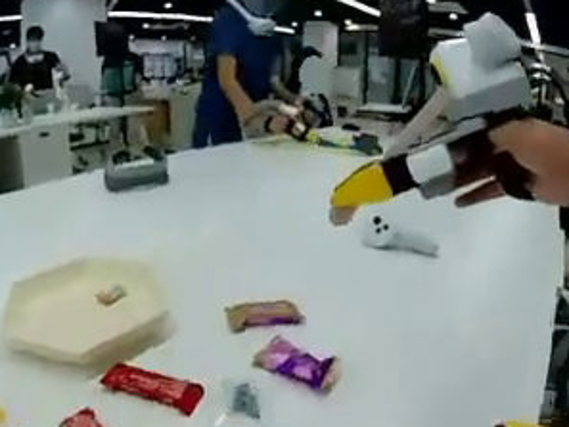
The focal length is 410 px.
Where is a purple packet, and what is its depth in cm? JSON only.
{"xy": [280, 359], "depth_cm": 39.0}
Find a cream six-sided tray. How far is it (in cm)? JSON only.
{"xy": [56, 320], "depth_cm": 44.4}
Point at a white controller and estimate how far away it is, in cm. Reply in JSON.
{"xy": [380, 234], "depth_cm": 66.2}
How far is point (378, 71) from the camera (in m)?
5.57
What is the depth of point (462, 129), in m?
0.26
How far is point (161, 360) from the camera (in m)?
0.40
